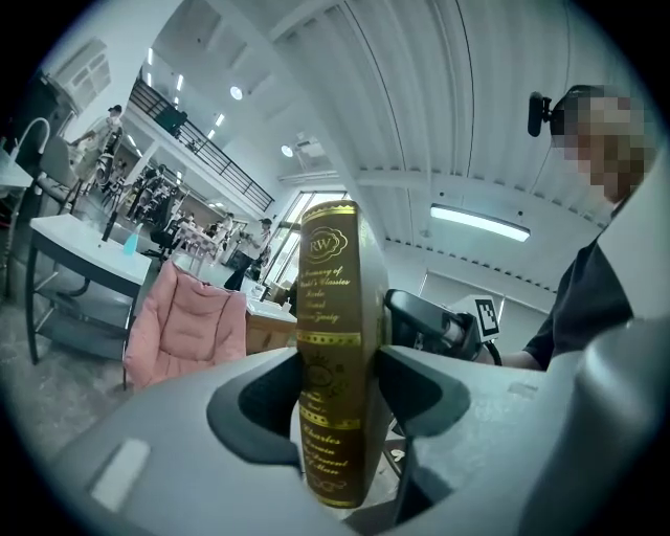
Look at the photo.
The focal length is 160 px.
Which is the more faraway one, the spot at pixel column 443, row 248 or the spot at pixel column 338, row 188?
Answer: It would be the spot at pixel column 338, row 188.
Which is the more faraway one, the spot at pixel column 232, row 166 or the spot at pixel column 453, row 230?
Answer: It would be the spot at pixel column 232, row 166.
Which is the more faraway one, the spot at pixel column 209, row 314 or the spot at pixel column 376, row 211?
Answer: It would be the spot at pixel column 376, row 211.
